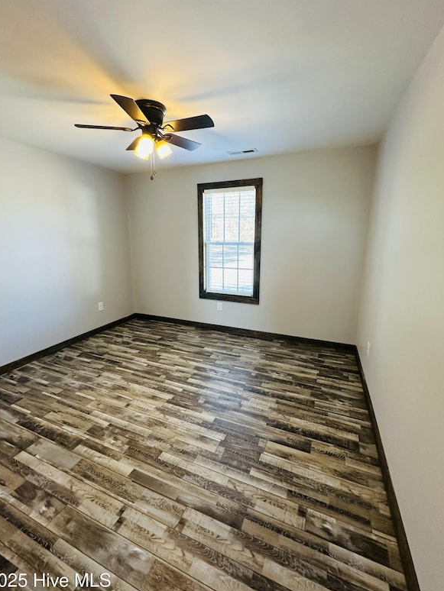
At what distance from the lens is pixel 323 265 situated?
330 cm

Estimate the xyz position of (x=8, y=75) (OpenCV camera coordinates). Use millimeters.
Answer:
(-1327, -1370, 1506)

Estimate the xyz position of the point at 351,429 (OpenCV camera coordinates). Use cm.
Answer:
(100, 104, 208)

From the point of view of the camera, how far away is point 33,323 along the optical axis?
3.06 meters

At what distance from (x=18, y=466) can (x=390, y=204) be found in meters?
3.24

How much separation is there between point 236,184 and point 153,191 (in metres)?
1.40

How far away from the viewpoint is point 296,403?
2383 mm

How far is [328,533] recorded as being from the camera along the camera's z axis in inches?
54.2

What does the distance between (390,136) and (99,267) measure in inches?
152

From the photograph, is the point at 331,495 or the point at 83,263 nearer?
the point at 331,495

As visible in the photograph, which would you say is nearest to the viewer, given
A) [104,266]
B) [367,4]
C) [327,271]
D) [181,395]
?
[367,4]

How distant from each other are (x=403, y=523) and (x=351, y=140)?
10.2 ft

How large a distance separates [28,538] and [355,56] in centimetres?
307

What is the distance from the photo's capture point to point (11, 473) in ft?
5.48

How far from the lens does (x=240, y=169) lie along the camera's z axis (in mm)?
3445

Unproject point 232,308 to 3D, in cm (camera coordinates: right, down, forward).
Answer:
(16, 18, 392)

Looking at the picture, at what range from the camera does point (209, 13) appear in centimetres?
110

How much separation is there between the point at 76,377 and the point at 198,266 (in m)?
2.18

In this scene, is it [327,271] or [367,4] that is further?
[327,271]

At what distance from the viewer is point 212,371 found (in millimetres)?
2894

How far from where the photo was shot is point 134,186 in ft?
13.5

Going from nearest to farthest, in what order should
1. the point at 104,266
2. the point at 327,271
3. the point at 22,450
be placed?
1. the point at 22,450
2. the point at 327,271
3. the point at 104,266

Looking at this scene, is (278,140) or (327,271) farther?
(327,271)
